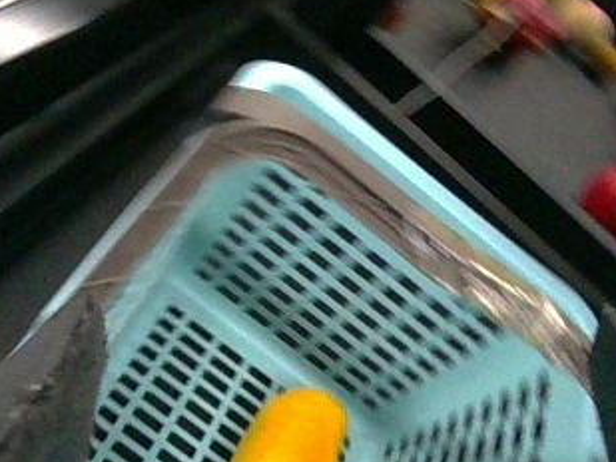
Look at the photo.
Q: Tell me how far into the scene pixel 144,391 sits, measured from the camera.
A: 53.2 cm.
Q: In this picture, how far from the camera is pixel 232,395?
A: 57.0 cm.
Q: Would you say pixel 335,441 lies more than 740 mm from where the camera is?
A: No.
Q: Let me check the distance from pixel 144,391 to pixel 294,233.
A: 14.6 cm.
